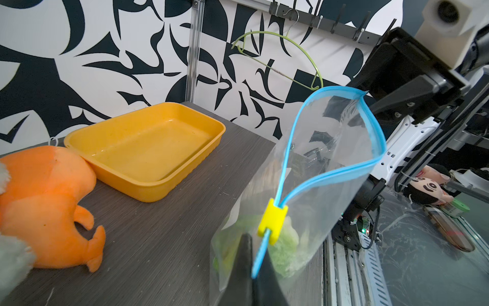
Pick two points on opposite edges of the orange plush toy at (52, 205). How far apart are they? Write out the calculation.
Actual span ≈ 17.5 cm
Opposite edges: (52, 146), (52, 267)
Span in pixels = 267 - 146 = 121 px
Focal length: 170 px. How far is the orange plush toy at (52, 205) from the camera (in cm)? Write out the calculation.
Distance from the camera = focal length × actual span / span in pixels = 170 × 17.5 / 121 = 24.6 cm
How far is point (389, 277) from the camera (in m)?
0.388
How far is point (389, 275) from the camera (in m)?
0.392
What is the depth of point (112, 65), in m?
0.507
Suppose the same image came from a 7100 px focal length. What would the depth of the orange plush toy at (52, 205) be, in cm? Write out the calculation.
Distance from the camera = focal length × actual span / span in pixels = 7100 × 17.5 / 121 = 1026.9 cm
